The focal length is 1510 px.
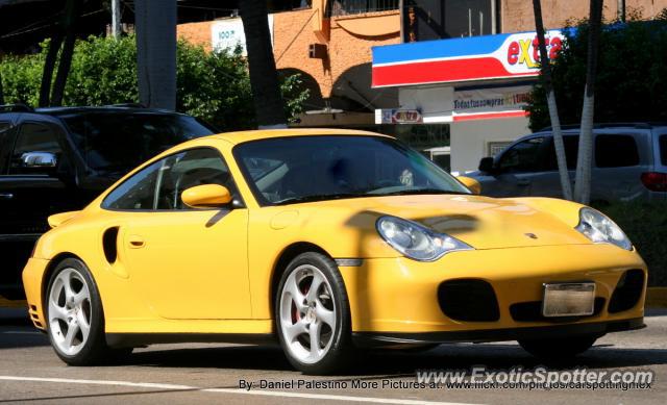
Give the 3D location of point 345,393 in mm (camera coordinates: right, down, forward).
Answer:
(57, 904, 7172)

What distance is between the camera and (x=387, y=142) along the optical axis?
925 centimetres

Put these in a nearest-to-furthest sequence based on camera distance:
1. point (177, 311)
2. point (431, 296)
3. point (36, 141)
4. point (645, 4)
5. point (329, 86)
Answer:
point (431, 296) → point (177, 311) → point (36, 141) → point (645, 4) → point (329, 86)

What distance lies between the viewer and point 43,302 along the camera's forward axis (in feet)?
31.7

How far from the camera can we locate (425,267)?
297 inches

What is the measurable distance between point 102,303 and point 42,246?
804mm

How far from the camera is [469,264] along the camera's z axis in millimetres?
7543

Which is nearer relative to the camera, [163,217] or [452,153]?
[163,217]

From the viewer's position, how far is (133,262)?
909 cm

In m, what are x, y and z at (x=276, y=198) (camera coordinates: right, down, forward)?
(-0.32, -0.02, 8.47)

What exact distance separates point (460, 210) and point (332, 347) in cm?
102

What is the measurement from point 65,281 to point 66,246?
223mm

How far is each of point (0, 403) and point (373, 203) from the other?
2194 millimetres

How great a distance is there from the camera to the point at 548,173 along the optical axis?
2131 cm

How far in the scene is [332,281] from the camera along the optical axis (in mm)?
7676

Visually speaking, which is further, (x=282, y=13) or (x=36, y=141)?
(x=282, y=13)

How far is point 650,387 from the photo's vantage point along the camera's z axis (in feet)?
23.5

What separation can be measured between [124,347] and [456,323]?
2.56 meters

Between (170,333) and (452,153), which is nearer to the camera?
(170,333)

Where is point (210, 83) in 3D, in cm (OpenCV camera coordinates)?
(-399, -384, 4894)

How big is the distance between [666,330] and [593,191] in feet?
30.7

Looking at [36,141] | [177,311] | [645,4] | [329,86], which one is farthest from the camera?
[329,86]

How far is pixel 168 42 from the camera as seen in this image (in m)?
18.9
